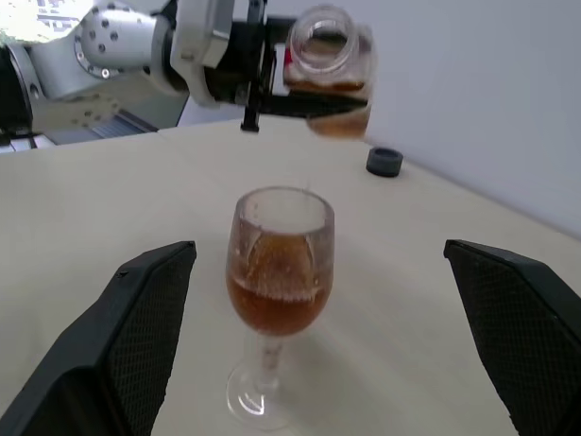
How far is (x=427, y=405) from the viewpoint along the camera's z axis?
0.983 feet

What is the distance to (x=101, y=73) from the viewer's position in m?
0.266

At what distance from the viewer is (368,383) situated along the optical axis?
311 mm

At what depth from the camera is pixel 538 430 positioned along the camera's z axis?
6.8cm

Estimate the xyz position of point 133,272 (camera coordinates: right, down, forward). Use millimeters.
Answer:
(-32, 11, 75)

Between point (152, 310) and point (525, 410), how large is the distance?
0.075 meters

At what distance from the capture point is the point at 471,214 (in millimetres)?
576

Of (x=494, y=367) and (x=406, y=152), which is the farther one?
(x=406, y=152)

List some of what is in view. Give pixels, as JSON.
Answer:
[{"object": "bottle", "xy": [331, 71]}]

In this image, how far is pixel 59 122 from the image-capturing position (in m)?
0.285

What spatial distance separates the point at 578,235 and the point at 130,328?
664 millimetres

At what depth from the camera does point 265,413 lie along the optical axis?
0.925 feet

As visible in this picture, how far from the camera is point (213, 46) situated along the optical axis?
0.772 ft

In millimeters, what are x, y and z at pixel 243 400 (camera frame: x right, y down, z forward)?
(-37, 142, 288)

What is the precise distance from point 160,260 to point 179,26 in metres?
0.199

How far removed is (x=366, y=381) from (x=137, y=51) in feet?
1.021

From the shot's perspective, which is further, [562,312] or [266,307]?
[266,307]

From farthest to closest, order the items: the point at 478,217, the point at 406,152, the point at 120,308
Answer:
the point at 406,152 > the point at 478,217 > the point at 120,308
